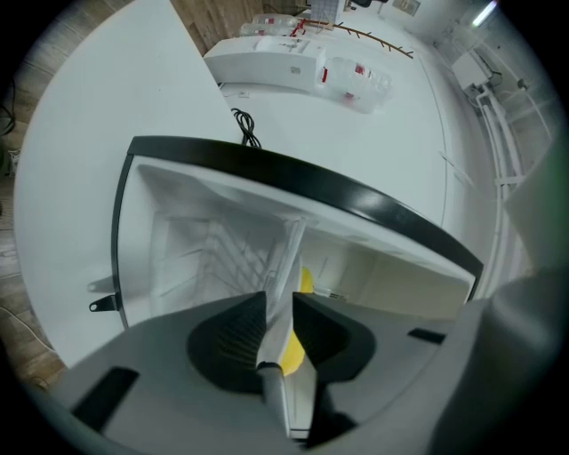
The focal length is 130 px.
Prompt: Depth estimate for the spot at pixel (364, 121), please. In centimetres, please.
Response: 69.6 centimetres

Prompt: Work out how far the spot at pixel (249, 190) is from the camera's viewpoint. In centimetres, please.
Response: 7.9 centimetres

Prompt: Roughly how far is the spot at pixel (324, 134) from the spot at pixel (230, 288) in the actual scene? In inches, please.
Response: 35.9 inches

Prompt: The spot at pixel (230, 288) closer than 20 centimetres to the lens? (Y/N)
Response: N

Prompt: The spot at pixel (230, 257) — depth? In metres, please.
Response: 0.297 metres

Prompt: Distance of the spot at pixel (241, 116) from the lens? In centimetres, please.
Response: 34.6 centimetres

